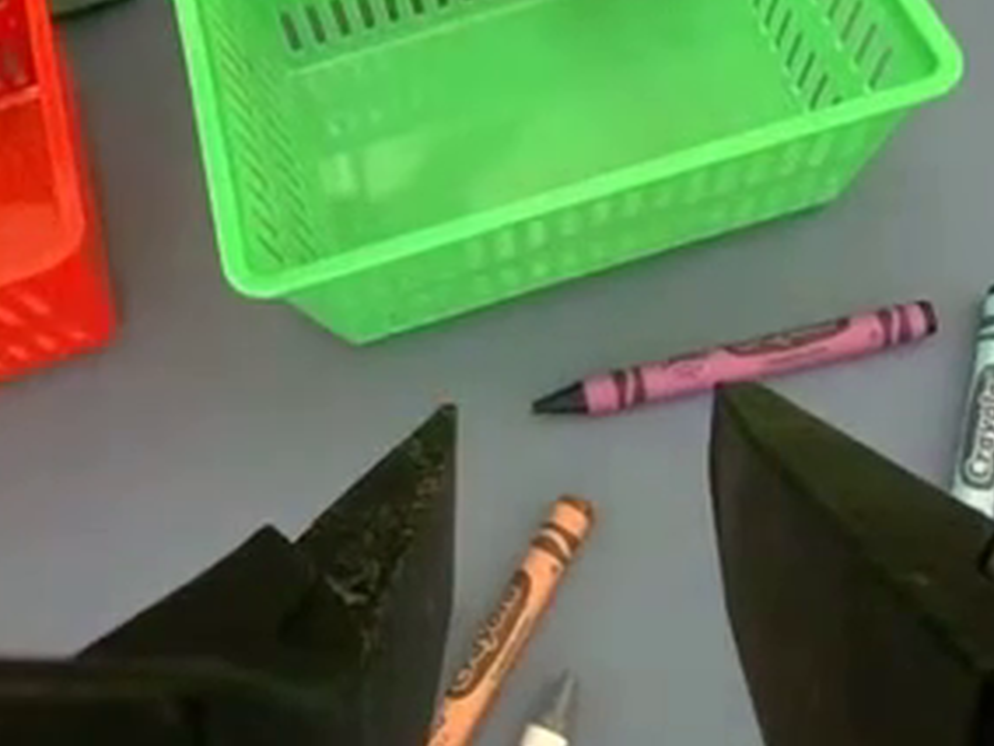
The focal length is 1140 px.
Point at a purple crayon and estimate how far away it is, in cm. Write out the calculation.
Position in the image: (831, 341)
Edges: (537, 409), (936, 316)
Span in the image = sqrt((936 - 537)^2 + (409 - 316)^2) = 410 px
Physical span: about 9.1 cm
Distance from the camera = focal length * physical span / span in the image = 1140 * 9.1 / 410 = 25.3 cm
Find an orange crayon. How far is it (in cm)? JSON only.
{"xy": [565, 530], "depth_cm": 23.8}
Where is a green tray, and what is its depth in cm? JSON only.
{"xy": [565, 36], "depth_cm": 30.6}
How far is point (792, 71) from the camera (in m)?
0.288
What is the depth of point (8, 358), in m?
0.265
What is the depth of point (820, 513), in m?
0.079
